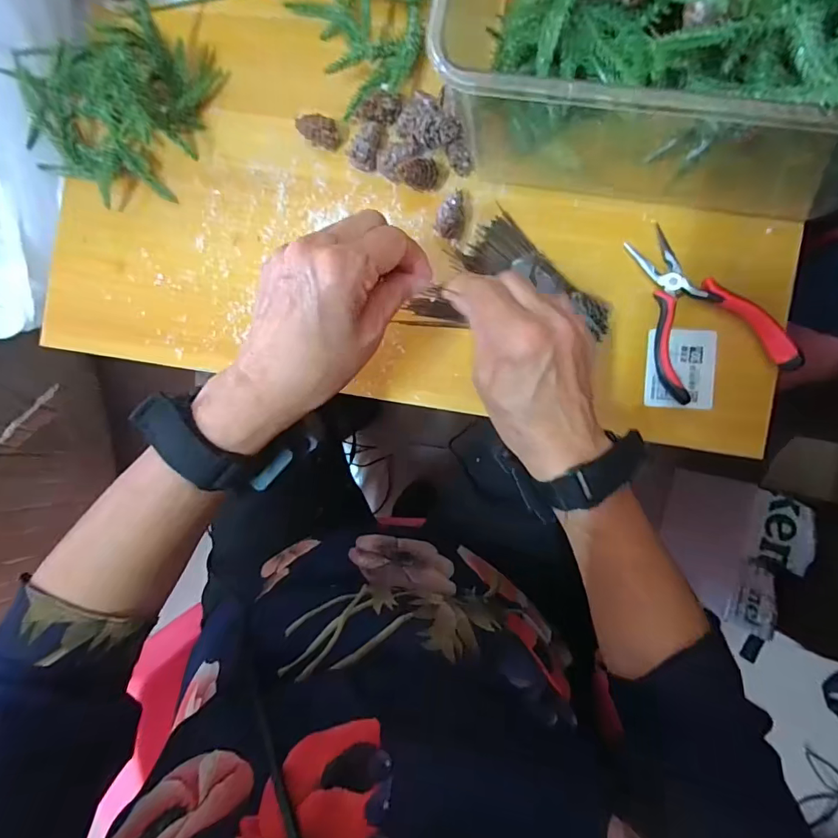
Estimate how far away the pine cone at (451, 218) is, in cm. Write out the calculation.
Edges: (458, 189), (449, 241)
Actual size across the view ≈ 4.0 cm
Size in the image = √((458 − 449)² + (241 − 189)²) = 53 px
Focal length ≈ 460 px
Distance = focal length × actual size / size in the image = 460 × 4.0 / 53 = 34.7 cm
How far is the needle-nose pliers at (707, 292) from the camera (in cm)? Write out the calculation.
Edges: (626, 242), (682, 405)
Actual size across the view ≈ 12.8 cm
Size in the image = √((682 − 626)² + (405 − 242)²) = 172 px
Distance = focal length × actual size / size in the image = 460 × 12.8 / 172 = 34.2 cm
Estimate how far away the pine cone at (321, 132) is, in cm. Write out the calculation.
Edges: (295, 123), (342, 138)
Actual size across the view ≈ 3.9 cm
Size in the image = √((342 − 295)² + (138 − 123)²) = 49 px
Distance = focal length × actual size / size in the image = 460 × 3.9 / 49 = 36.6 cm
